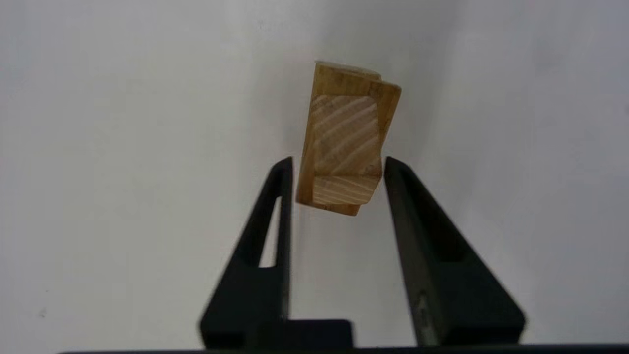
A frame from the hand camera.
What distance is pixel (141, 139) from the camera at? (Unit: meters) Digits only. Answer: 0.180
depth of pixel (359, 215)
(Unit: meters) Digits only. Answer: 0.193
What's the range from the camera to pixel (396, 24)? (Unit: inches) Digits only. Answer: 6.0
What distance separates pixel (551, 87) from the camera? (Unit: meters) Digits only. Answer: 0.160
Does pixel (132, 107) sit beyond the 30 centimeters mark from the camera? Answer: No.
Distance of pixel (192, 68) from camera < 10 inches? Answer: Yes.
